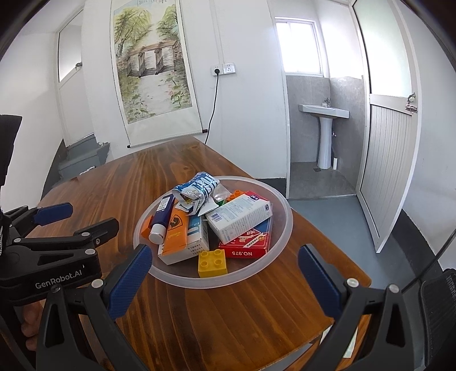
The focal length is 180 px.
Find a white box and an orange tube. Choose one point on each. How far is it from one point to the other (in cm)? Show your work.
White box: pixel (239, 218), depth ≈ 20.3 cm
Orange tube: pixel (173, 231), depth ≈ 20.4 cm
Difference in the image plane ≈ 8.1 cm
Depth difference = 20.4 − 20.3 = 0.1 cm
Total distance = √(difference in the image plane² + depth difference²) = √(8.1² + 0.1²) = 8.1 cm
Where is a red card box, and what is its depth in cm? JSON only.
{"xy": [245, 245], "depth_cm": 19.9}
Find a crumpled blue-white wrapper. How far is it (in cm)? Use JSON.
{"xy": [196, 188], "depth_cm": 23.2}
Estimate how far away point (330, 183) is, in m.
1.683
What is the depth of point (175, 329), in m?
0.138
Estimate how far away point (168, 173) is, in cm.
49.1
